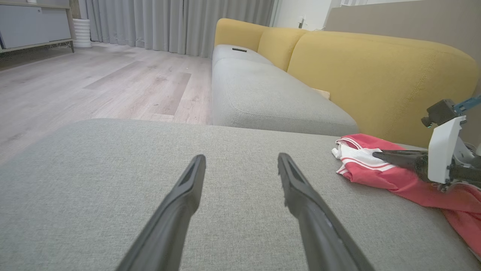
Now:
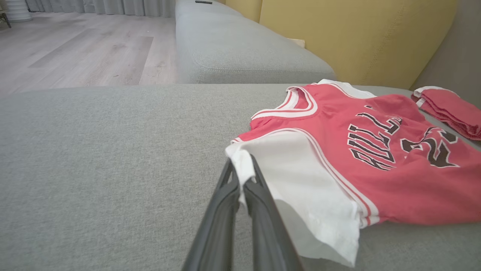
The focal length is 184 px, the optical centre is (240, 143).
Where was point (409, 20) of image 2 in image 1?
[430, 86]
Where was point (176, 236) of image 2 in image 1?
[228, 262]
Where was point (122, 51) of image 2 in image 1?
[163, 84]
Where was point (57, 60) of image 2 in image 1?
[108, 85]
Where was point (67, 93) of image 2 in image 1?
[134, 125]
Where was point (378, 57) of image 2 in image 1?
[400, 115]
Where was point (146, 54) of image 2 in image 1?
[183, 88]
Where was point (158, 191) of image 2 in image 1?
[213, 221]
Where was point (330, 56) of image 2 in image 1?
[354, 109]
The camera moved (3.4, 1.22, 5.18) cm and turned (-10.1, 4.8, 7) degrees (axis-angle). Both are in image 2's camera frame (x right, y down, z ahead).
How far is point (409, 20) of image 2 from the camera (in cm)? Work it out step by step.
In image 1: (430, 86)
Lens distortion: too large to triangulate
Depth by eye: about 54.0 cm
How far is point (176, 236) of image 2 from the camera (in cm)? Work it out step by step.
In image 1: (228, 262)
Lens distortion: small
Corrected for the turn = (228, 262) rotated by (10.1, -4.8, -7) degrees = (226, 222)
Parallax in x = 226 - 176 = 50 px
Pixels from centre = 226 - 240 = -14 px
Depth = (focal length * move right - pixels from centre * move ahead) / parallax = (184 * 3.4 - (-14) * 5.18) / 50 = (625.6 - (-72.52)) / 50 = 698.12 / 50 = 14.0 cm
